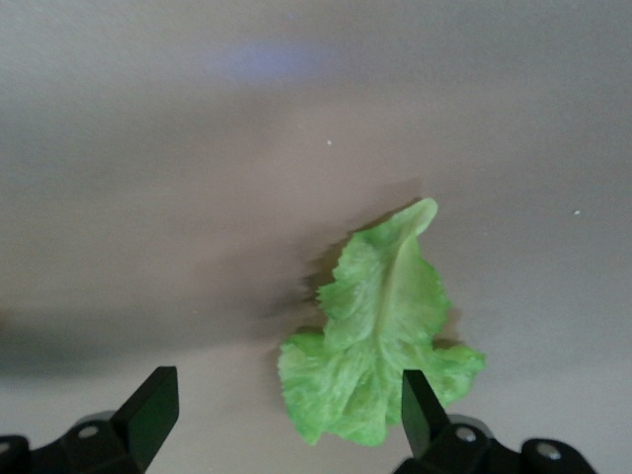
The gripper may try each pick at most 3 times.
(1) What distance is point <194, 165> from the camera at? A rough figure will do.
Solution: around 16 cm
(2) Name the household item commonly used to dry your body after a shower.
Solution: A towel
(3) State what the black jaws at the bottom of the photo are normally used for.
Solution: They are normally used for gripping and picking up objects.
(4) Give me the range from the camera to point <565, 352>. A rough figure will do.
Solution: around 24 cm
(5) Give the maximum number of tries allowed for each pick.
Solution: 3 tries
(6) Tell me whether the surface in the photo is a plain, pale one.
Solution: Yes, the surface is plain and pale.
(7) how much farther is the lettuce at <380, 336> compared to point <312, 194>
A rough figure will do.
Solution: around 3 cm
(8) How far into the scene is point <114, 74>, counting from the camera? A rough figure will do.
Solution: around 14 cm
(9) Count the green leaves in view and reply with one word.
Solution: One
